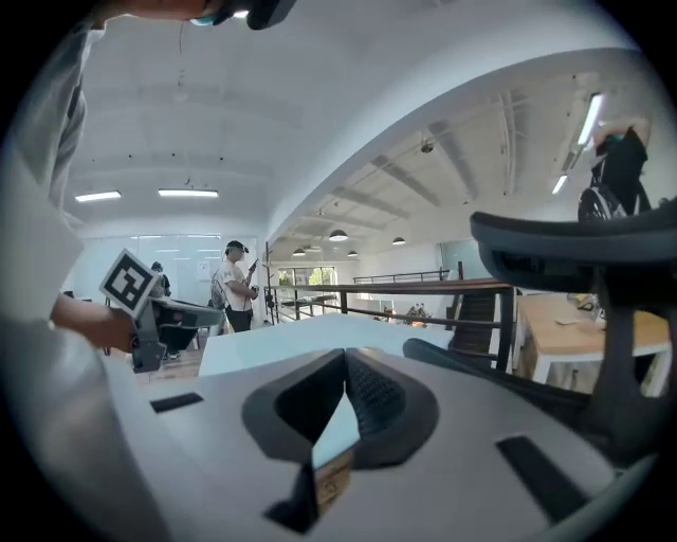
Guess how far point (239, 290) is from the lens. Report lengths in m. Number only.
1.52

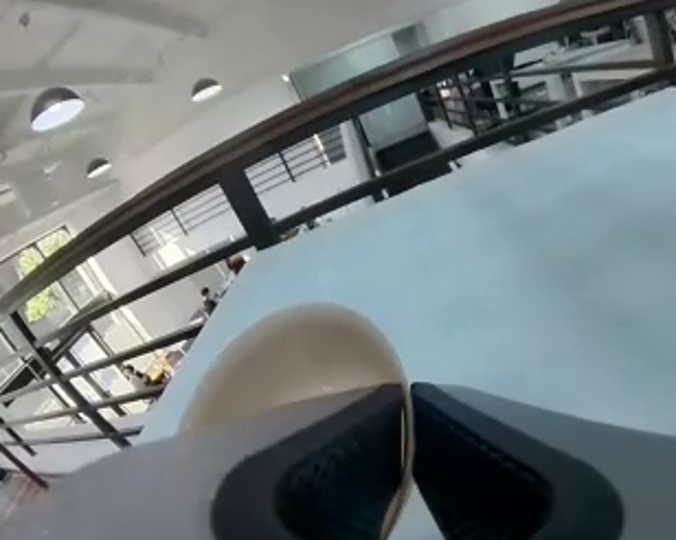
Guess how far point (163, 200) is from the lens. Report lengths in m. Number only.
0.79

